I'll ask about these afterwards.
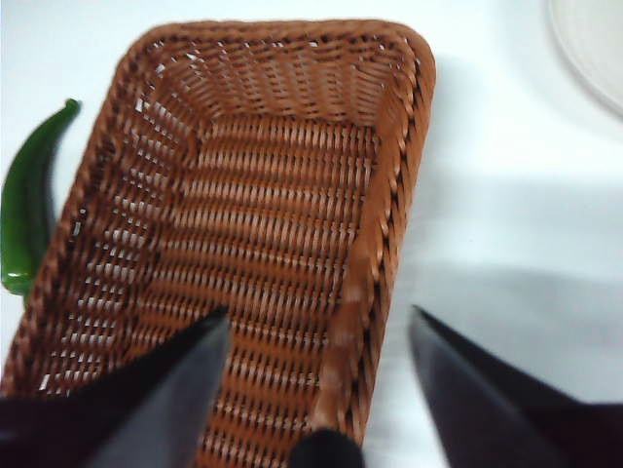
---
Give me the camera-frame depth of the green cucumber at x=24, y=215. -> Measured from the camera, the green cucumber at x=24, y=215 is 30.4 centimetres away.
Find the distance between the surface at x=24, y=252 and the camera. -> From the viewpoint of this photo, the surface at x=24, y=252 is 28.9 centimetres away.
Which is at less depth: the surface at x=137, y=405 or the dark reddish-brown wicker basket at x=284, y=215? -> When the surface at x=137, y=405 and the dark reddish-brown wicker basket at x=284, y=215 are compared by distance to the camera, the closer is the surface at x=137, y=405.
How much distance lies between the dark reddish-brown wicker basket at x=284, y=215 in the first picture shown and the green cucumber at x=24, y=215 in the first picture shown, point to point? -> The distance of the dark reddish-brown wicker basket at x=284, y=215 in the first picture shown from the green cucumber at x=24, y=215 in the first picture shown is about 18.4 centimetres.
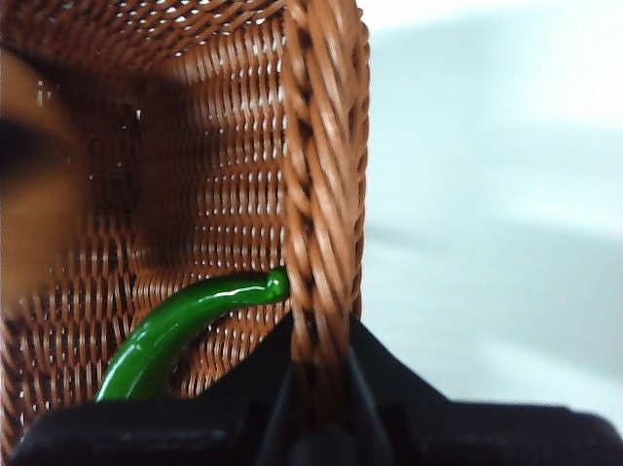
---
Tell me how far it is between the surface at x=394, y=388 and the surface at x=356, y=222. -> The Euclidean distance from the surface at x=394, y=388 to the surface at x=356, y=222 measures 4.3 centimetres.
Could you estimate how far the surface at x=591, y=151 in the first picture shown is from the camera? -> The range from the camera to the surface at x=591, y=151 in the first picture shown is 24.6 centimetres.
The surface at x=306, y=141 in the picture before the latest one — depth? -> The surface at x=306, y=141 in the picture before the latest one sits 28.3 centimetres from the camera.
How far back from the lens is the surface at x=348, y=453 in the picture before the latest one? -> Relative to the camera, the surface at x=348, y=453 in the picture before the latest one sits at a depth of 8.4 centimetres.
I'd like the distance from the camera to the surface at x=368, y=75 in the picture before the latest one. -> The distance from the camera to the surface at x=368, y=75 in the picture before the latest one is 24.2 centimetres.
